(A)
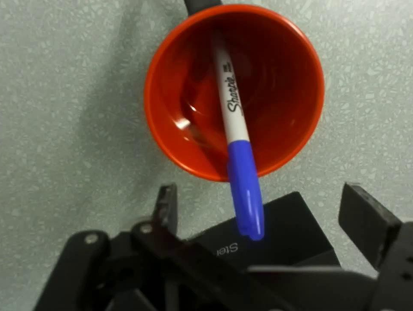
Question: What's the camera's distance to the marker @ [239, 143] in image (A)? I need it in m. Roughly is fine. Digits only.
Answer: 0.17

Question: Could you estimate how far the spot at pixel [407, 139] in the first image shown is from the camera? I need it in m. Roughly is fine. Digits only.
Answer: 0.26

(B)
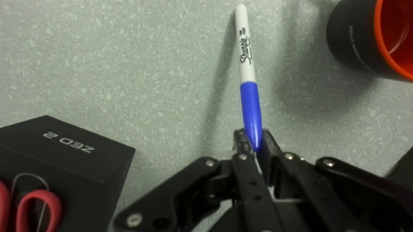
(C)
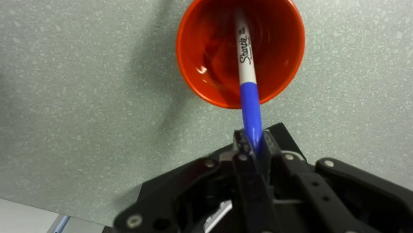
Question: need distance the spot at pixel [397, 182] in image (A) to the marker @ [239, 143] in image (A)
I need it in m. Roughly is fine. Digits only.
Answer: 0.19

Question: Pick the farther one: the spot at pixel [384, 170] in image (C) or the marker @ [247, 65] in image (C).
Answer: spot at pixel [384, 170] in image (C)

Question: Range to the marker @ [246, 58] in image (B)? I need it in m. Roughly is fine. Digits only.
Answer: 0.19

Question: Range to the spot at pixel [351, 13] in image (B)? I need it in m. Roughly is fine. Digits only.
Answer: 0.17

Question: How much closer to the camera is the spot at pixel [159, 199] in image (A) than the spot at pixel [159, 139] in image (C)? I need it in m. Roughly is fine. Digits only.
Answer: 0.15

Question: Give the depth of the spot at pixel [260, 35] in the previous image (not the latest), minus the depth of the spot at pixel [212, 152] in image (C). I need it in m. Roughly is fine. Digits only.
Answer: -0.08

